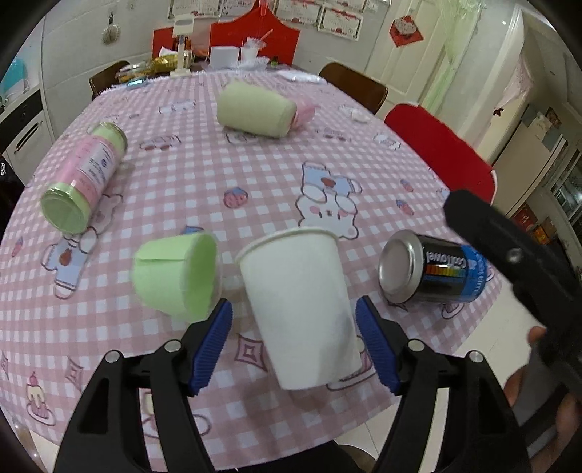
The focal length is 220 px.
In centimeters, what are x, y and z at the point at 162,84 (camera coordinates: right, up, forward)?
(-37.0, 44.8, 43.5)

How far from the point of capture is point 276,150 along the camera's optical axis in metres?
0.298

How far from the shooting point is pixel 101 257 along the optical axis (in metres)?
0.152

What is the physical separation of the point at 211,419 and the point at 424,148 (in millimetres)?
787

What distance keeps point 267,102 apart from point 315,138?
0.113 metres

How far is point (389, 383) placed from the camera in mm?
65

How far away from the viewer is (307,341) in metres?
0.107

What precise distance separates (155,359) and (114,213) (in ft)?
0.652

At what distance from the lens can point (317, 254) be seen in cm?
11.9

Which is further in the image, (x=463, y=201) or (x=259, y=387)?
(x=259, y=387)

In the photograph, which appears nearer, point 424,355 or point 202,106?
point 424,355

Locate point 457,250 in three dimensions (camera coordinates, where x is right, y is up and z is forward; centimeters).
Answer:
(14.7, -0.7, 16.1)

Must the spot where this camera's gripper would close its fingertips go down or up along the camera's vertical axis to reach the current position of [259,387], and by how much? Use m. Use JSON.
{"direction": "down", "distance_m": 0.065}

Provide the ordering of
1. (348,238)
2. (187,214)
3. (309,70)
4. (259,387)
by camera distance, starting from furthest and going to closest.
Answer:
(309,70) → (348,238) → (187,214) → (259,387)

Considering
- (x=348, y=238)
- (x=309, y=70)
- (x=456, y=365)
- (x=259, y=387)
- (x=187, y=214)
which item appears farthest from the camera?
(x=309, y=70)

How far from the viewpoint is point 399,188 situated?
12.43 inches

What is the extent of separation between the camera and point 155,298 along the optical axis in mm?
114

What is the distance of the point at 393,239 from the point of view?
7.22 inches

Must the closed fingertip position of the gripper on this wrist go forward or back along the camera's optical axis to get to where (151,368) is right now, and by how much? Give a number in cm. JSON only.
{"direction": "back", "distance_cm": 7.3}

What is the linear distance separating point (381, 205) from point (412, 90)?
215.8 centimetres

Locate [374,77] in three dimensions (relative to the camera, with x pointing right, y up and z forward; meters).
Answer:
(0.829, 1.675, 1.703)

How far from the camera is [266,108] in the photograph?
266mm

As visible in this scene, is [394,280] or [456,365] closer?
[456,365]

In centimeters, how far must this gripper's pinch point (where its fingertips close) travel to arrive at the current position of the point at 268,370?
5.8

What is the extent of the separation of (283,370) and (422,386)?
0.258ft

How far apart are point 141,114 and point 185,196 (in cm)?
29.5

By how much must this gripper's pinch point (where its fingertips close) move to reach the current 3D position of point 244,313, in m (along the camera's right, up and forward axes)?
(-0.036, -0.018, 0.030)
